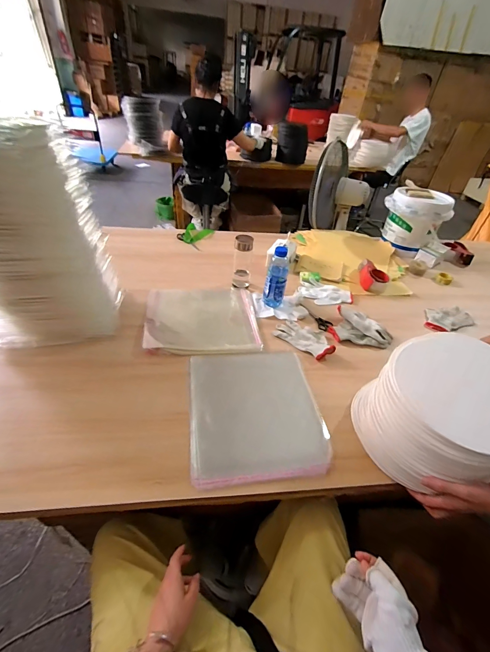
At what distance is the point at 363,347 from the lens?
2.918 feet

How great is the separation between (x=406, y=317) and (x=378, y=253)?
1.367ft

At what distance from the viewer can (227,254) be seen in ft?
4.112

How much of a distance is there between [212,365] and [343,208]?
117.2 centimetres

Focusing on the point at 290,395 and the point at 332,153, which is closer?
the point at 290,395

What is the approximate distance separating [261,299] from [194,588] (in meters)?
0.757

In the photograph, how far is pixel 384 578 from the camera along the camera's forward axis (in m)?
0.408

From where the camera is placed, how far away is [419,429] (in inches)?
20.45

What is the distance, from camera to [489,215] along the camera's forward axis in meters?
1.994

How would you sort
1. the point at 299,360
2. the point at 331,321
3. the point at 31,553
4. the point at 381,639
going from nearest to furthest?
the point at 381,639, the point at 299,360, the point at 331,321, the point at 31,553

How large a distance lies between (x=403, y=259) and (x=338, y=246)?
0.985 feet

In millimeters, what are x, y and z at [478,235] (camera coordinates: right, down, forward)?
(1624, -630, 2071)

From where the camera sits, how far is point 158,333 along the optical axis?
2.766ft

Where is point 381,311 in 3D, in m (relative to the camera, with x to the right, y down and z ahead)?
(0.474, -0.051, 1.034)

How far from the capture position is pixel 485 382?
56.7cm

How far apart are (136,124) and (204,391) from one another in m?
2.475

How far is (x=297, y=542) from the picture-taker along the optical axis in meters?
0.583

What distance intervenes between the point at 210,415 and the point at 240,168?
2151mm

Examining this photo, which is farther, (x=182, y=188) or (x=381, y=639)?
(x=182, y=188)

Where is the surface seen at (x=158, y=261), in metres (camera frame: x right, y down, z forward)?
(-0.337, -0.251, 1.163)

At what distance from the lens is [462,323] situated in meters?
1.009

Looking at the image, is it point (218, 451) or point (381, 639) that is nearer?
point (381, 639)

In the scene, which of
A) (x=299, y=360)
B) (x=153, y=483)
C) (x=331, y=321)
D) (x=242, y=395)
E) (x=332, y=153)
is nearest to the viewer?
(x=153, y=483)
